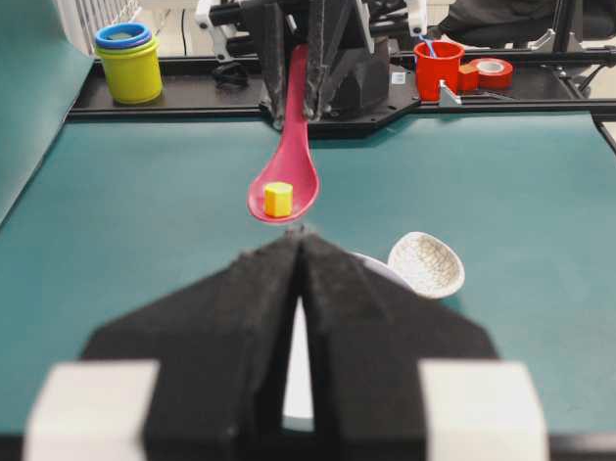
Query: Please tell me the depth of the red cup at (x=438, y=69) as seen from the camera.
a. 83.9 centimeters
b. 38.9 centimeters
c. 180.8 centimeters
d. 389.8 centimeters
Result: a. 83.9 centimeters
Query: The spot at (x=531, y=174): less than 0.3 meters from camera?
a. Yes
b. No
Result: b. No
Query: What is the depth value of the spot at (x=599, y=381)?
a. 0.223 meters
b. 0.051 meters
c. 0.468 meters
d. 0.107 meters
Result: c. 0.468 meters
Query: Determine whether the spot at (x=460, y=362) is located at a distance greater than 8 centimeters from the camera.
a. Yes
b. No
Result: b. No
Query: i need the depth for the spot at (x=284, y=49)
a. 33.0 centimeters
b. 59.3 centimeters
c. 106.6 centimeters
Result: a. 33.0 centimeters
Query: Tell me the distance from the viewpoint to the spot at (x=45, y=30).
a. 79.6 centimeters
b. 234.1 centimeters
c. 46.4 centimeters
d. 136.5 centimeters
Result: a. 79.6 centimeters
